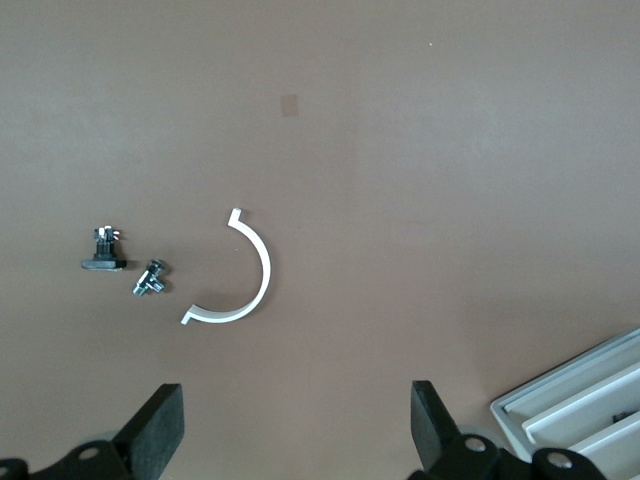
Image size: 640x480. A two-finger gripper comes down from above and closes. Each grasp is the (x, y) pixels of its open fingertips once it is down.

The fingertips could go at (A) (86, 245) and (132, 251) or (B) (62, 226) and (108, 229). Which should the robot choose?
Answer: A

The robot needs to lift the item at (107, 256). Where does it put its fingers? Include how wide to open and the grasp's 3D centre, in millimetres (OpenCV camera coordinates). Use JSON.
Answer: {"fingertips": [[96, 222], [118, 276]], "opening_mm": 86, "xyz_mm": [-322, 8, 576]}

